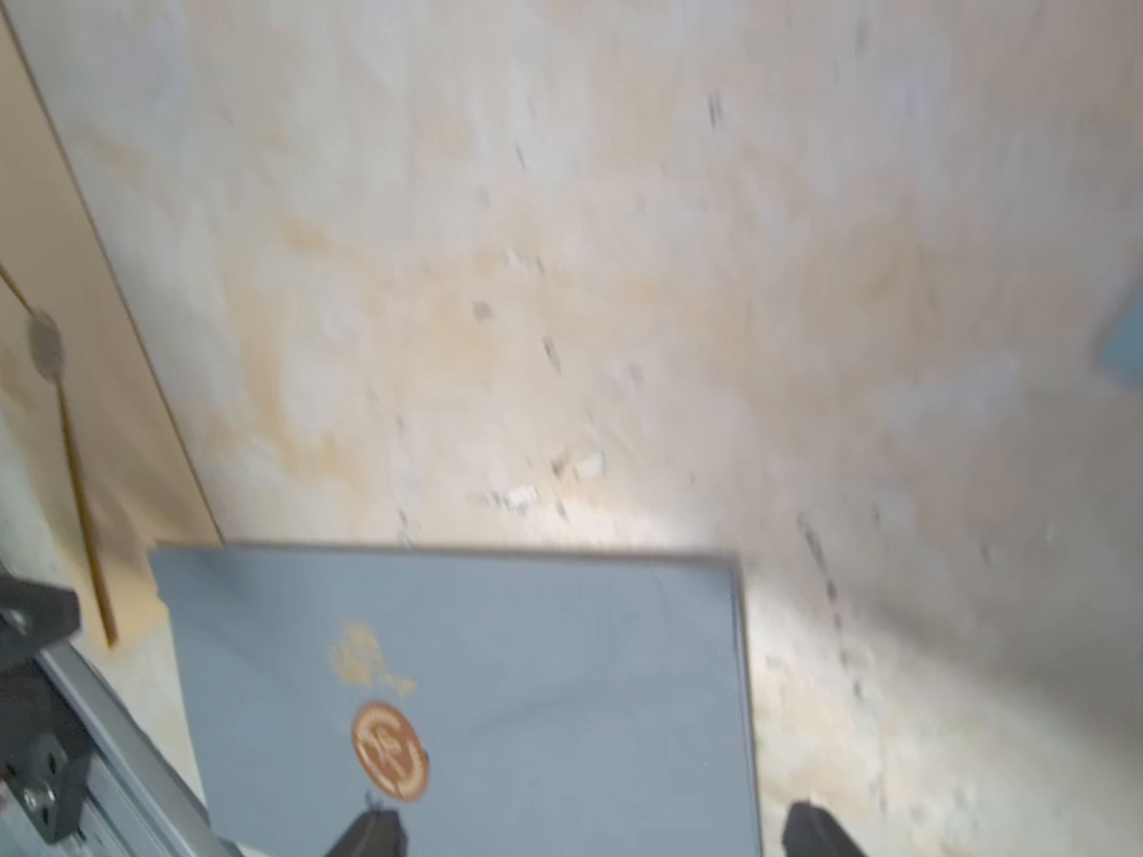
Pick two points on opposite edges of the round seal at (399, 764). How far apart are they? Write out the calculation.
Actual span ≈ 3.0 cm
Opposite edges: (361, 708), (420, 796)
Span in the image = sqrt((420 - 361)^2 + (796 - 708)^2) = 106 px
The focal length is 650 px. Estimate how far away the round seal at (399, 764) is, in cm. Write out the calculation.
Distance = focal length * actual span / span in the image = 650 * 3.0 / 106 = 18.4 cm
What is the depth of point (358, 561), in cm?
18.8
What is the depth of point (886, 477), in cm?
11.8
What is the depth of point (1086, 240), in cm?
9.8
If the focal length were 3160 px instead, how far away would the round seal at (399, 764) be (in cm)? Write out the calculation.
Distance = focal length * actual span / span in the image = 3160 * 3.0 / 106 = 89.4 cm
